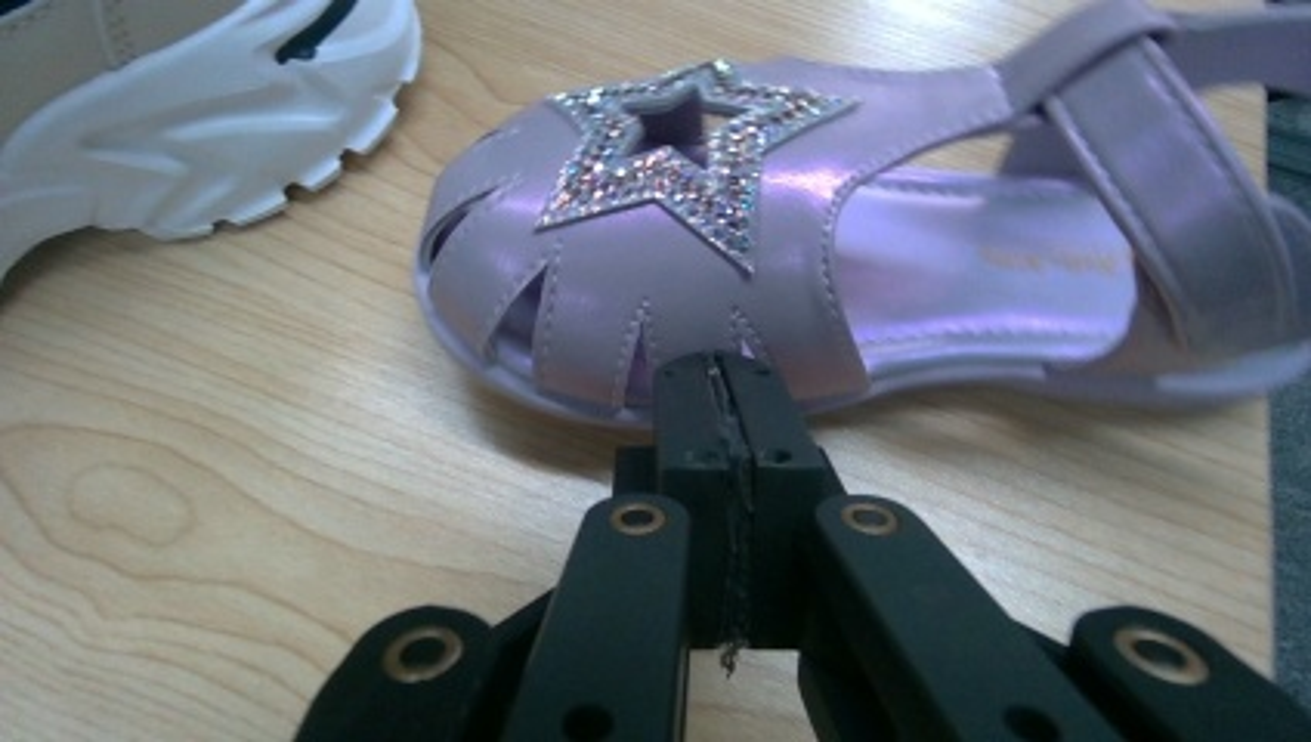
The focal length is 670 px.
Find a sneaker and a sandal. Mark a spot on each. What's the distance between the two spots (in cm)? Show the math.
Sneaker: pixel (193, 103), depth ≈ 12.7 cm
Sandal: pixel (1089, 273), depth ≈ 12.4 cm
Offset across the image ≈ 17.3 cm
Depth offset = 12.7 − 12.4 = 0.3 cm
Straight-line distance = √(offset across the image² + depth offset²) = √(17.3² + 0.3²) = 17.3 cm
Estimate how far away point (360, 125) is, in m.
0.151
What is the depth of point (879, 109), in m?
0.116
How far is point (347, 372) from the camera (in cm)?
13.6
